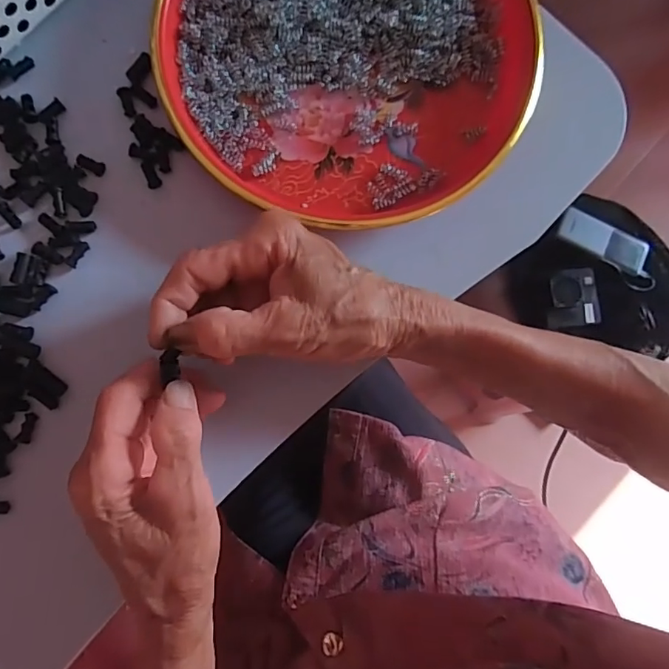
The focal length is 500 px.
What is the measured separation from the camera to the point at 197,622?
237 mm

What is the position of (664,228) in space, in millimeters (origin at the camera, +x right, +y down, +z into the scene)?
(892, -289, 1433)

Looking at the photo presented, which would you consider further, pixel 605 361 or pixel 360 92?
pixel 360 92

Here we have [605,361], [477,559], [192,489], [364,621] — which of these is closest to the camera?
[192,489]

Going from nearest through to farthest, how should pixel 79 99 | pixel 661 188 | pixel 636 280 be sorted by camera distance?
pixel 79 99 < pixel 636 280 < pixel 661 188

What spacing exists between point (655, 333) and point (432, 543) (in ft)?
1.587

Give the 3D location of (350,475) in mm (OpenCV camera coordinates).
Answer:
(12, 122, 441)

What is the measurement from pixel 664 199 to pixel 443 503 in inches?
52.94

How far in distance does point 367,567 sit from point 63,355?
0.909 feet

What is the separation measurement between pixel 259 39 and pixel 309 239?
0.484ft

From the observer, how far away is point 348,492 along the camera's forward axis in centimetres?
44.6

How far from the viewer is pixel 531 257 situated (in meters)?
0.732

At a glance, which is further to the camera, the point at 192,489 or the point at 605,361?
the point at 605,361

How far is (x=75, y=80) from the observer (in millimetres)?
294

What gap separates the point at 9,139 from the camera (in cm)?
28.4

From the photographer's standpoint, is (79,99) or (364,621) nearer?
(79,99)

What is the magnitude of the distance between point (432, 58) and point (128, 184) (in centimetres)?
20.0

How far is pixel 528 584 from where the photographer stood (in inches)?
15.28

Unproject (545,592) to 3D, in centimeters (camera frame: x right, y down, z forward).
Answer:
(15.5, 19.1, 39.0)

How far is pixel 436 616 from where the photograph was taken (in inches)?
12.66

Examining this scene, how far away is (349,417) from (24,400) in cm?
25.2

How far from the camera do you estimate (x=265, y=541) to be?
428 mm

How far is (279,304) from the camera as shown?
0.736 feet
